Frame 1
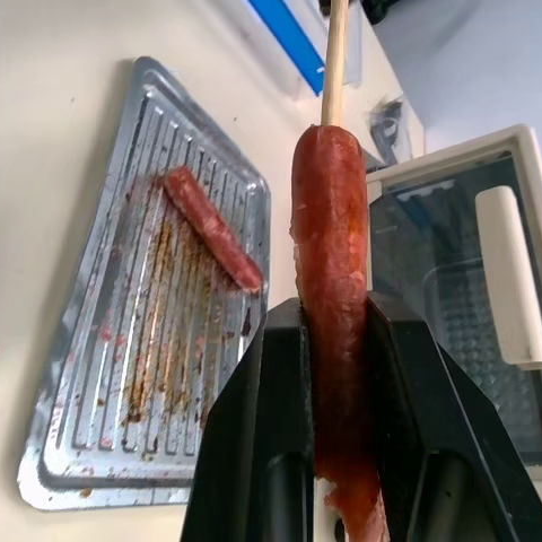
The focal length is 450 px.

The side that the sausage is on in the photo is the left.
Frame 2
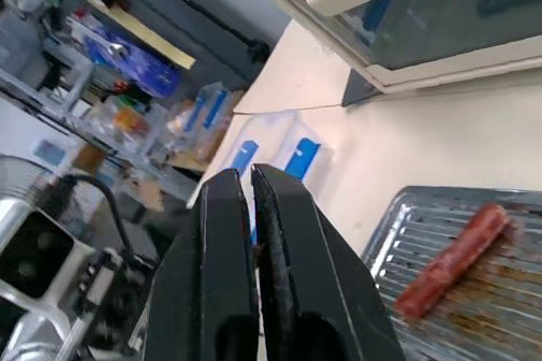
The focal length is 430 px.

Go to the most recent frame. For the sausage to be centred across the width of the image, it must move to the left.
